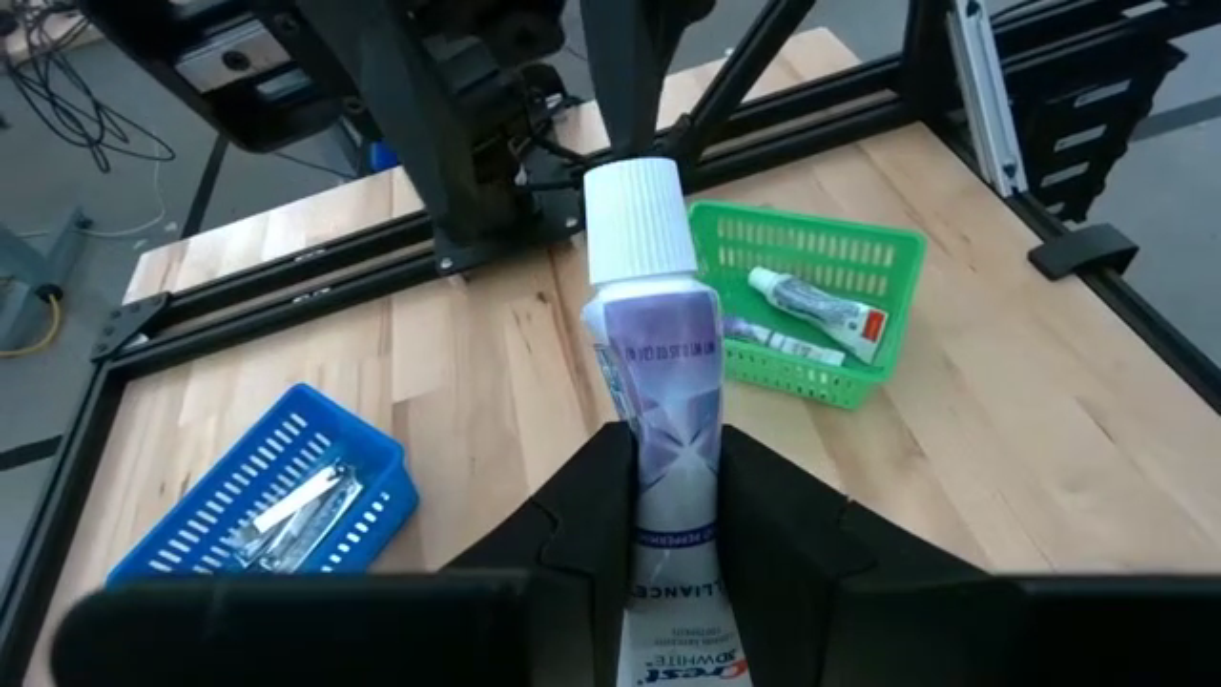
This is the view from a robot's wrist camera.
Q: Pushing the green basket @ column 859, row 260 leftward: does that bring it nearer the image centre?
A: Yes.
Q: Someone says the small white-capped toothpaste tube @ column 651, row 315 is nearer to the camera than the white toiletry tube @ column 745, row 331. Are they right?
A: Yes.
